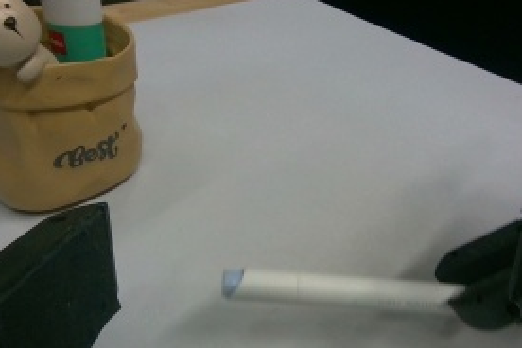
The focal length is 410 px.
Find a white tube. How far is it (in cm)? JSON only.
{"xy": [248, 284], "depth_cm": 15.4}
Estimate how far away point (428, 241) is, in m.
0.24
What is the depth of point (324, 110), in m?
0.34
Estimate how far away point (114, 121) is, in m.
0.20
